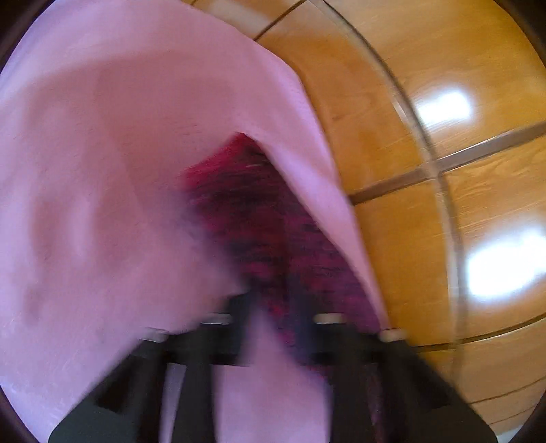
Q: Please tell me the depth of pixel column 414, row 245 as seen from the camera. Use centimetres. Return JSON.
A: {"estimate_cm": 30}
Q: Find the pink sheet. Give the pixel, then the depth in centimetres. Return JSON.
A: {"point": [102, 170], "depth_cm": 9}
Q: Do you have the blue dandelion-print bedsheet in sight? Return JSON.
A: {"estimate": false}
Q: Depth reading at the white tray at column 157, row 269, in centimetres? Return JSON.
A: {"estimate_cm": null}
